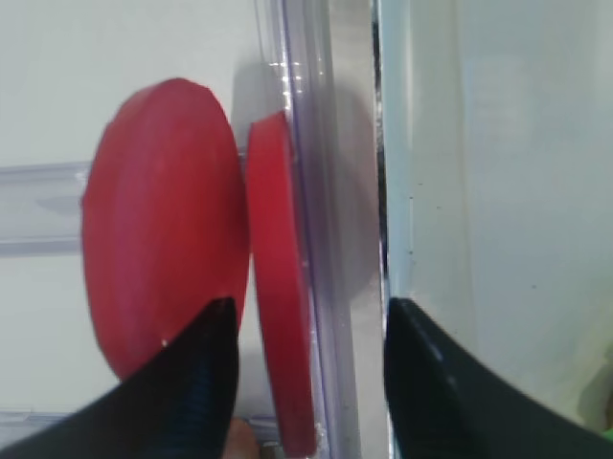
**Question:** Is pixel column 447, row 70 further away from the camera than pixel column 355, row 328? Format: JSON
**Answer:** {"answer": false}

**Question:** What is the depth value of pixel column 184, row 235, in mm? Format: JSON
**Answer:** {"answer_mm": 104}

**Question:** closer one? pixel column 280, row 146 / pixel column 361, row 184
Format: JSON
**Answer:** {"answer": "pixel column 280, row 146"}

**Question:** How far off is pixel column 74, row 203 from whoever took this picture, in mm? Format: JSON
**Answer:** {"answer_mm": 184}

